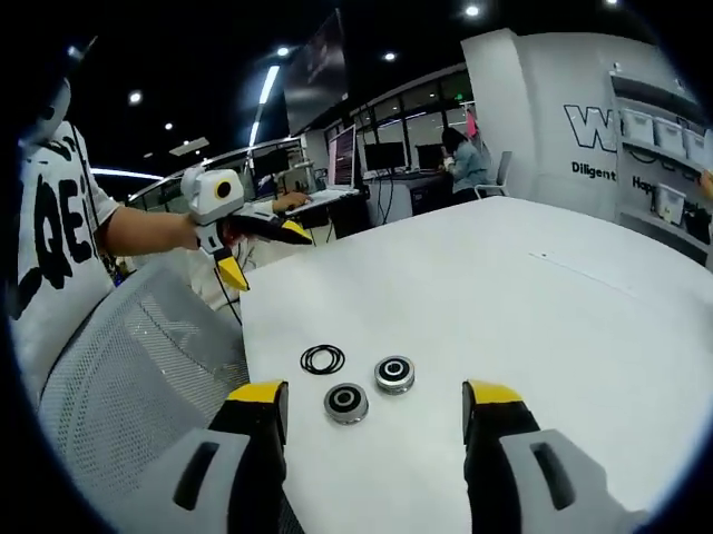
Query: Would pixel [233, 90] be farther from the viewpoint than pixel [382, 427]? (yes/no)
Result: Yes.
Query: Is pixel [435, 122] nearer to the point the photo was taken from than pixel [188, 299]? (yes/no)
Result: No.
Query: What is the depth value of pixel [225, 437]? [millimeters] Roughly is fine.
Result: 54 mm.
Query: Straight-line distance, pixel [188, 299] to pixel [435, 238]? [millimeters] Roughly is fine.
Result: 557 mm.
